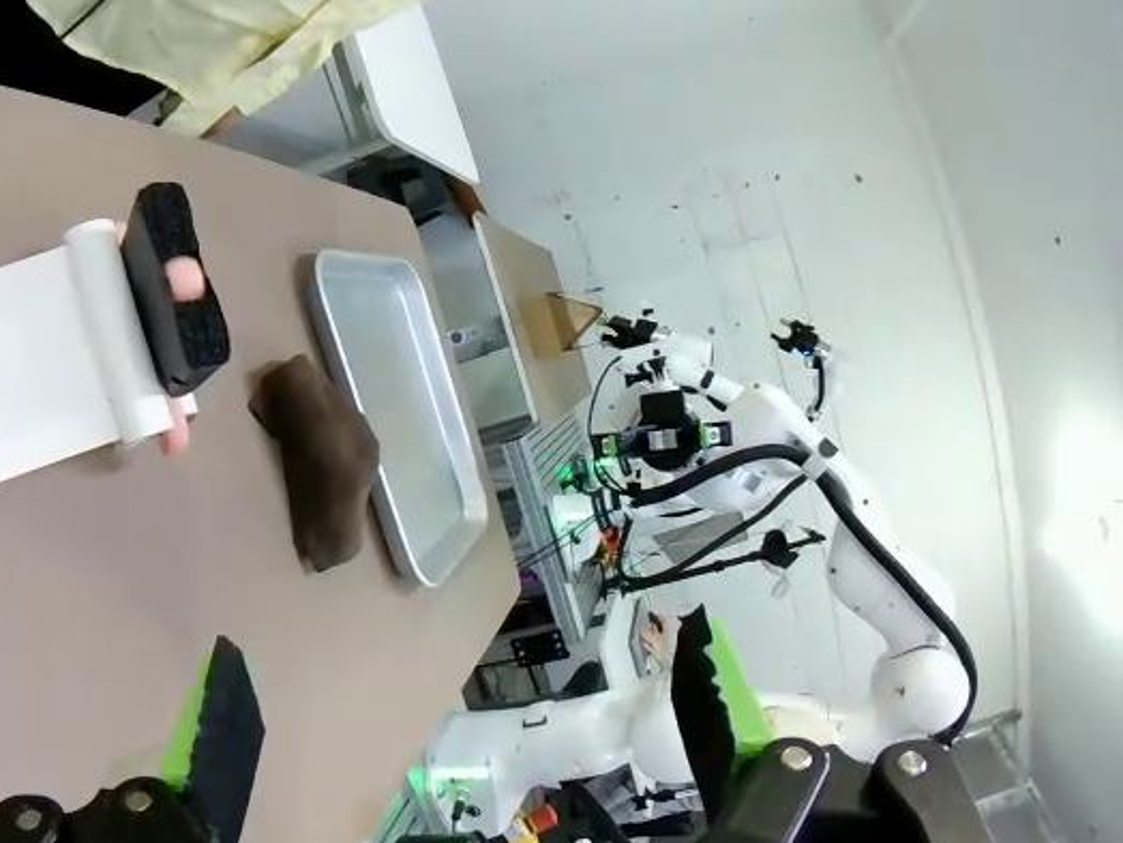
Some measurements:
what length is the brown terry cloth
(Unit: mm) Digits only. 165
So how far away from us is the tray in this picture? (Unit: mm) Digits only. 868
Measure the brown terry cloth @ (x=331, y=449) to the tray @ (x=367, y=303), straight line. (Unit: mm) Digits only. 311
